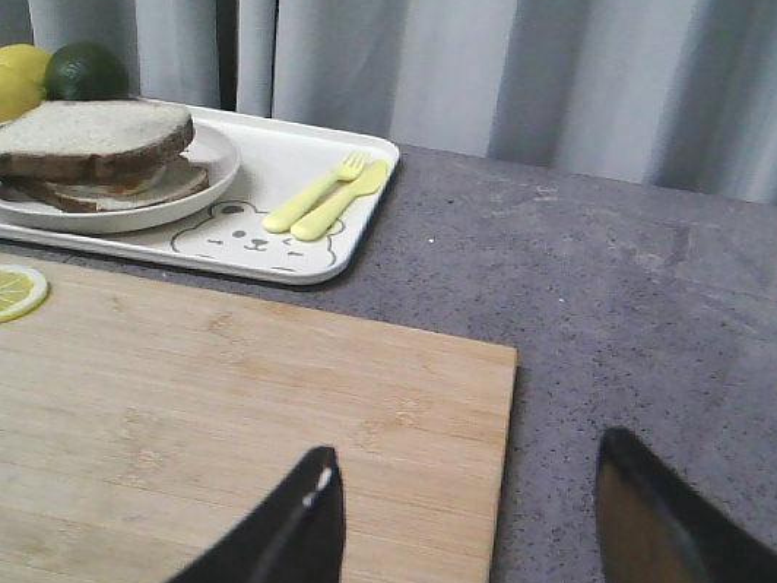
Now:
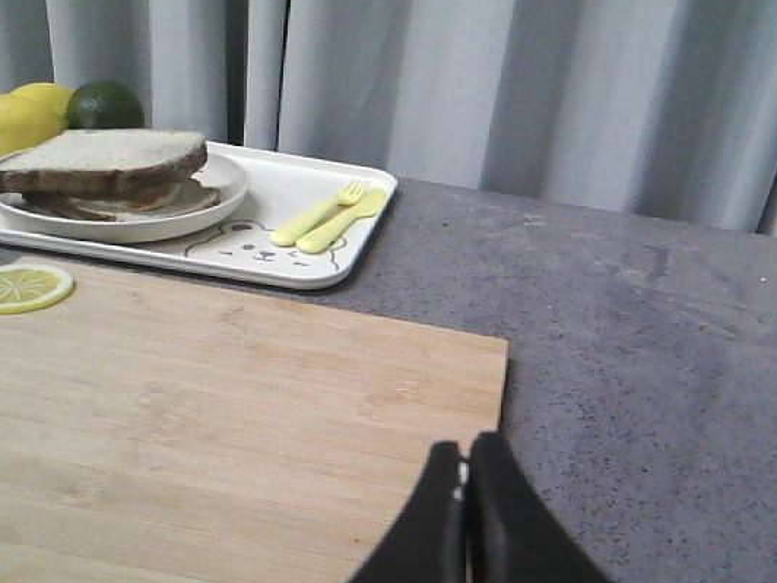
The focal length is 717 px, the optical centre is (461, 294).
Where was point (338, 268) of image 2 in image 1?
[335, 258]
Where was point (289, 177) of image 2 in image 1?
[285, 148]
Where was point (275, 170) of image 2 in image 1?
[268, 140]
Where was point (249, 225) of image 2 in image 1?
[240, 207]
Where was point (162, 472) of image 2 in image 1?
[139, 524]
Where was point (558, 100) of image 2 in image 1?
[573, 61]
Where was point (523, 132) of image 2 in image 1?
[535, 96]
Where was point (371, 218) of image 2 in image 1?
[372, 196]
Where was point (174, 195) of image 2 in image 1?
[159, 176]
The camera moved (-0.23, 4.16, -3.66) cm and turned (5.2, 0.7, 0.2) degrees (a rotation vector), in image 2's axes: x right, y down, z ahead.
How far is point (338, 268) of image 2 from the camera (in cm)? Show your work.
In image 1: (335, 258)
Lens distortion: small
With the camera's turn undone = (335, 258) rotated by (-5.2, -0.7, -0.2) degrees = (326, 324)
Shift in y = 324 - 268 = 56 px
Pixels from centre = 324 - 294 = 30 px
Depth = (focal length * move down - pixels from centre * move ahead) / shift = (717 * 4.16 - 30 * (-3.66)) / 56 = (2982.72 - (-109.8)) / 56 = 3092.52 / 56 = 55.2 cm
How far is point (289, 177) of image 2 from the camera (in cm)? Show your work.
In image 1: (285, 148)
Lens distortion: small
With the camera's turn undone = (285, 148) rotated by (-5.2, -0.7, -0.2) degrees = (278, 215)
Shift in y = 215 - 177 = 38 px
Pixels from centre = 215 - 294 = -79 px
Depth = (focal length * move down - pixels from centre * move ahead) / shift = (717 * 4.16 - (-79) * (-3.66)) / 38 = (2982.72 - 289.14) / 38 = 2693.58 / 38 = 70.9 cm
